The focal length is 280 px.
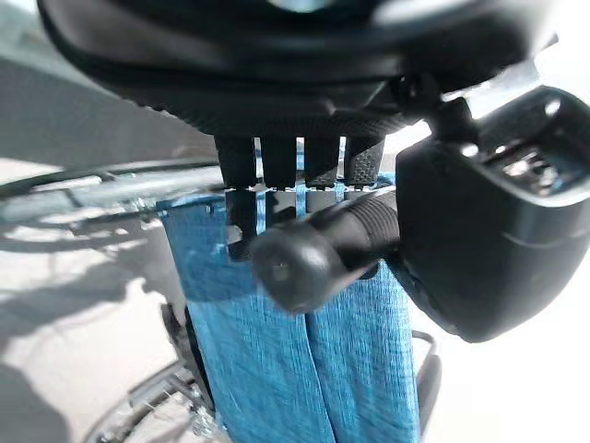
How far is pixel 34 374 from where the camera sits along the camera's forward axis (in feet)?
1.943

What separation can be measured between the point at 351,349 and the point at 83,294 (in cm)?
73.6

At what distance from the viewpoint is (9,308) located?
22.26 inches

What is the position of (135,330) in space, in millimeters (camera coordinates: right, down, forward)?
(-476, 272, 763)

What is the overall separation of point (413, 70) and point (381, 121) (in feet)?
0.082

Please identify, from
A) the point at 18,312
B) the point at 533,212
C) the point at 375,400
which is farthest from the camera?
the point at 18,312

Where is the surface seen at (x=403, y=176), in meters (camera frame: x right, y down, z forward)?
(0.026, -0.015, 0.075)

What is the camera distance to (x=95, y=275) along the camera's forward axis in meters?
0.690

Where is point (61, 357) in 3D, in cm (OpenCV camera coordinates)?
(-56.8, 28.9, 63.2)

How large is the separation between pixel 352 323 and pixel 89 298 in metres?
0.745

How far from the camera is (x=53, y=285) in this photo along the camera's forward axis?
0.623m

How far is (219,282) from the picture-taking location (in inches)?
10.64

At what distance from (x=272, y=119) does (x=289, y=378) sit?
23.8cm

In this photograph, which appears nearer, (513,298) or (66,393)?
(513,298)

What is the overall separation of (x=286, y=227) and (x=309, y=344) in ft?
0.571

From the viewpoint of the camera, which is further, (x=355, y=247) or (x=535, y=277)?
(x=355, y=247)

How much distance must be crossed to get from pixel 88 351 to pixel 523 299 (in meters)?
0.889

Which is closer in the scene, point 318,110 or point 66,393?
point 318,110

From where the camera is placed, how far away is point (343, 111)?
0.230 ft

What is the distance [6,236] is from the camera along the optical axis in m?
0.558

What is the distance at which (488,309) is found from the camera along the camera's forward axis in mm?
68

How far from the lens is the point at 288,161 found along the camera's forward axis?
0.130 m

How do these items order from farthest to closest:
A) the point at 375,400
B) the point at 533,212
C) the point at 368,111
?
the point at 375,400
the point at 368,111
the point at 533,212
